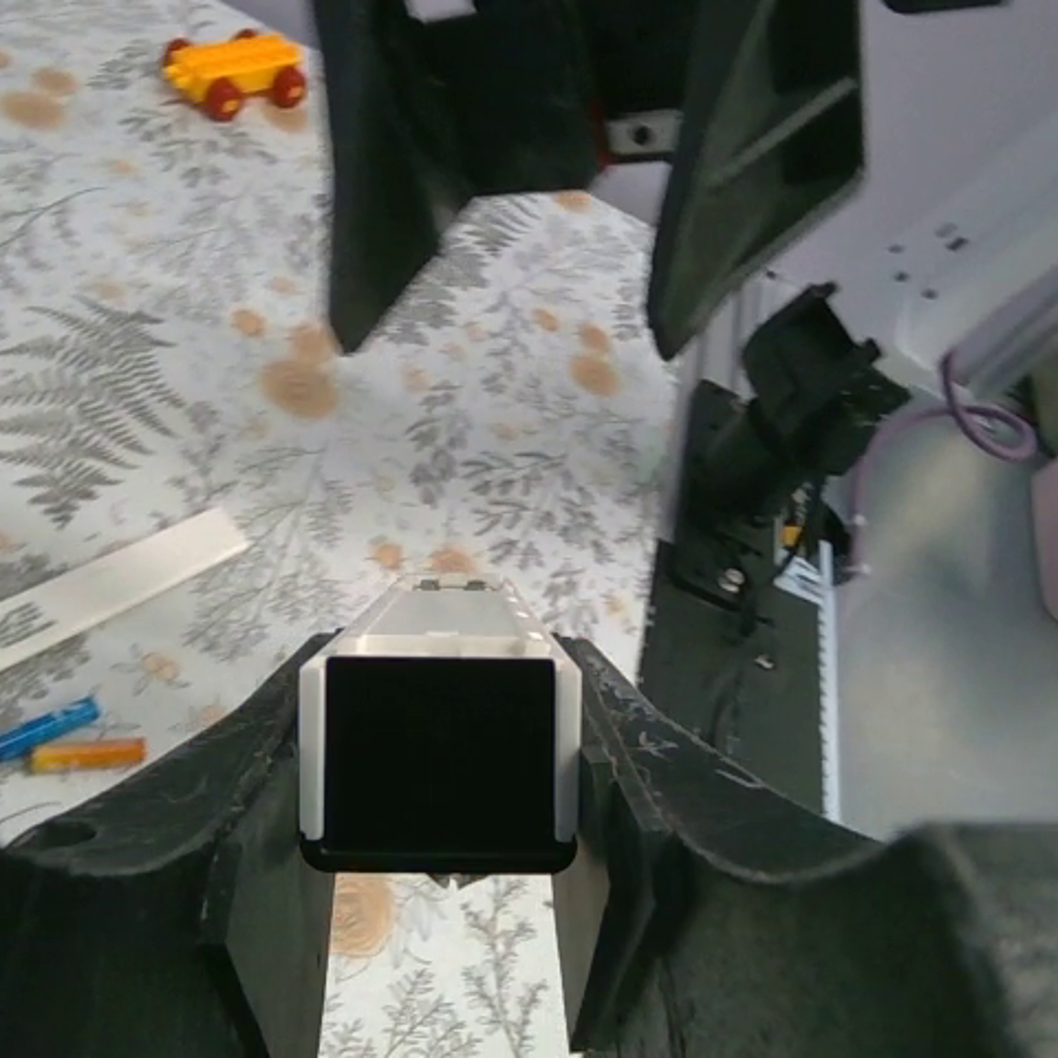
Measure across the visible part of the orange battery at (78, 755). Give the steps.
Real size ~ 4.3 cm
Opposite edges: (29, 759), (143, 751)
Size in the image = sqrt((143 - 29)**2 + (759 - 751)**2) = 114 px
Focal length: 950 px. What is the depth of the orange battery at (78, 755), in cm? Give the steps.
Depth = focal length * real size / size in the image = 950 * 4.3 / 114 = 35.8 cm
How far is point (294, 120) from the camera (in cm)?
70.9
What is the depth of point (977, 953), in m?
0.034
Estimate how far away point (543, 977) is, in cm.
40.4
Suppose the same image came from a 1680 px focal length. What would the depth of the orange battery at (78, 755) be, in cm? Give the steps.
Depth = focal length * real size / size in the image = 1680 * 4.3 / 114 = 63.4 cm
